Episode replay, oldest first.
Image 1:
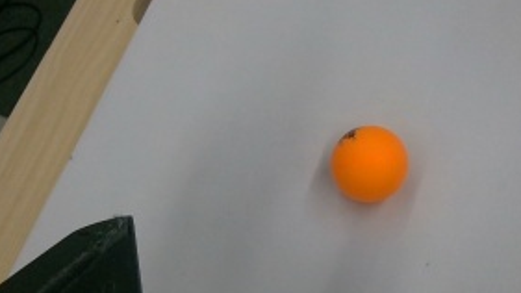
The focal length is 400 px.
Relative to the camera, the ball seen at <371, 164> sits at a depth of 19.8 cm.
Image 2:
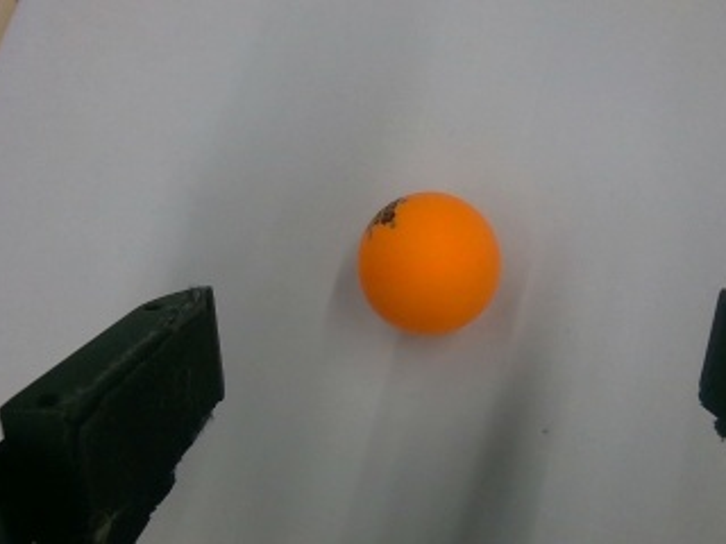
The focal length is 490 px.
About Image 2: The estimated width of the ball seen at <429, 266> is 3.9 cm.
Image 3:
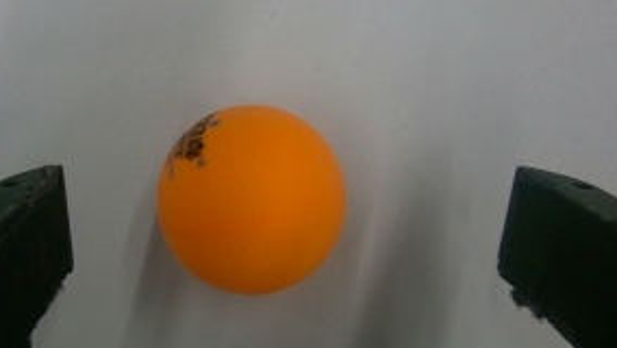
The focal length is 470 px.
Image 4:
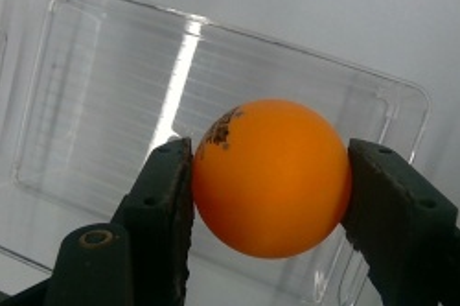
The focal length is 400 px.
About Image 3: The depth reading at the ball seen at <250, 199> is 8.8 cm.
